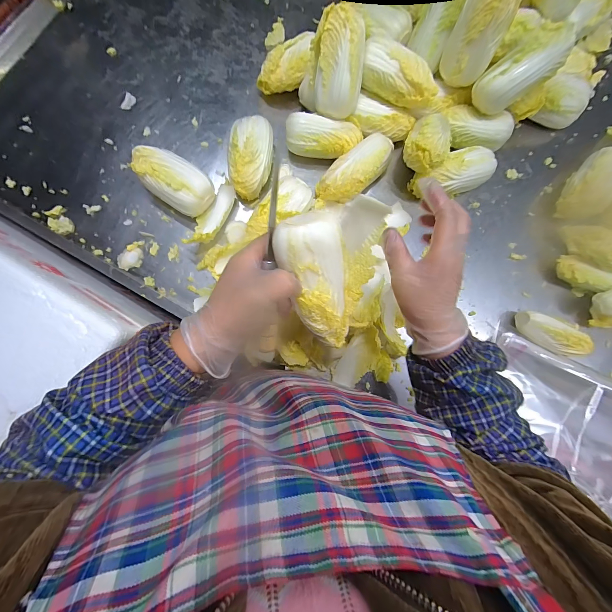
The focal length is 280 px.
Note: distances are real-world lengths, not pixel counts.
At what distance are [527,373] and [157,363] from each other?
55.2cm

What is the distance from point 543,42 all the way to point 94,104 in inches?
31.09

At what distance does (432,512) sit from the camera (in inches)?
6.19

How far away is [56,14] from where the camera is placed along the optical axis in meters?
0.588

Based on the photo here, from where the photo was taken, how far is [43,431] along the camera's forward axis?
0.225 m

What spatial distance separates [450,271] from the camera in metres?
0.275

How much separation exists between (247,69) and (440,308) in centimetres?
62.7

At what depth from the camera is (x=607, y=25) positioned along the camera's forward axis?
0.634m

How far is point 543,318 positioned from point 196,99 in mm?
761

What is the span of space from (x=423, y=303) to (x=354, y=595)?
0.228 m

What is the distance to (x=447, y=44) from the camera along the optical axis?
472mm

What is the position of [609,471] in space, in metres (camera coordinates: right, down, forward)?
(0.516, 0.282, 0.479)

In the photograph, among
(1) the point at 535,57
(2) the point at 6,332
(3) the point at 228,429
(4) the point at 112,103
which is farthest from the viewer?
(4) the point at 112,103

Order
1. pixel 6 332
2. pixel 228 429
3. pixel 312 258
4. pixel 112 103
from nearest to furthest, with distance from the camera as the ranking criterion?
1. pixel 228 429
2. pixel 312 258
3. pixel 6 332
4. pixel 112 103

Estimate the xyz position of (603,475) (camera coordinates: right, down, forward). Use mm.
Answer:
(505, 288, 479)

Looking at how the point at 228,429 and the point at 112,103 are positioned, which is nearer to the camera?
the point at 228,429

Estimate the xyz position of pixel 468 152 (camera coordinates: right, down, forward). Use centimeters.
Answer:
(28.7, -27.0, 49.8)

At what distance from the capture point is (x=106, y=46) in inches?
22.53

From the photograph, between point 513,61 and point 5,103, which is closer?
point 513,61

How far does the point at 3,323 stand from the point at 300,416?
391 mm

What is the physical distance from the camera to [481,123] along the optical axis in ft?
1.683

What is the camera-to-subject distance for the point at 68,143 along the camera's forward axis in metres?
0.534

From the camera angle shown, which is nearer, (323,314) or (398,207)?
(323,314)
